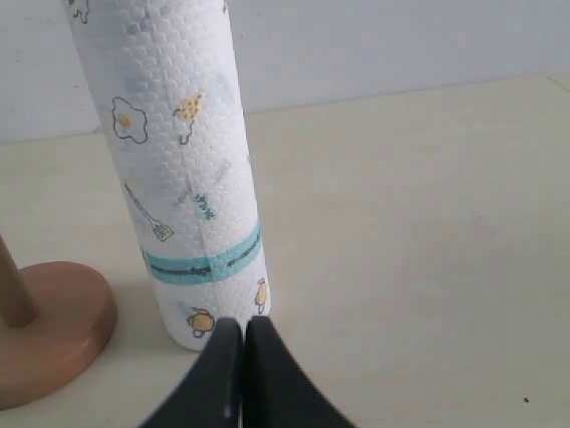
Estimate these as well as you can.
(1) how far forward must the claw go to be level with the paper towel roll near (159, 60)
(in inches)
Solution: approximately 5.8 in
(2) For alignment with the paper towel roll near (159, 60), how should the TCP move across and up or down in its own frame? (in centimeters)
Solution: left: 4.0 cm, up: 6.0 cm
